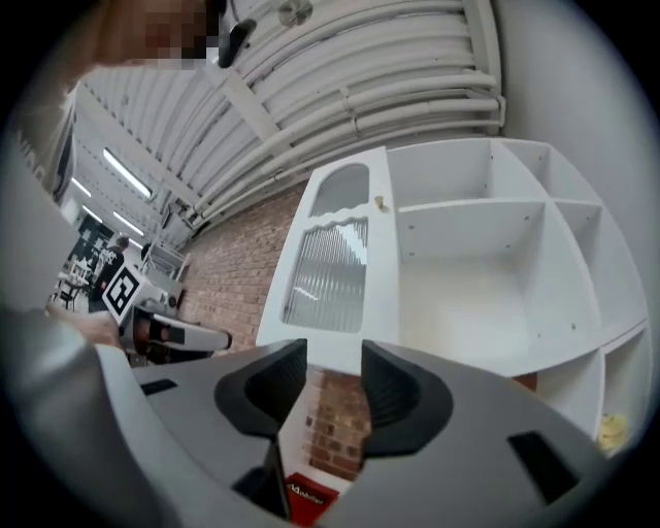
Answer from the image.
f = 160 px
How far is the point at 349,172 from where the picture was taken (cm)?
48.7 cm
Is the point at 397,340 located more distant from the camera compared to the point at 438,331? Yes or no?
No
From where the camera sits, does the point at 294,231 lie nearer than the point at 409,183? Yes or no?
Yes
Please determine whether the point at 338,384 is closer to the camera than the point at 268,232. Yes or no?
Yes
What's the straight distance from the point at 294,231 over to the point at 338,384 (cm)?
53.6 cm
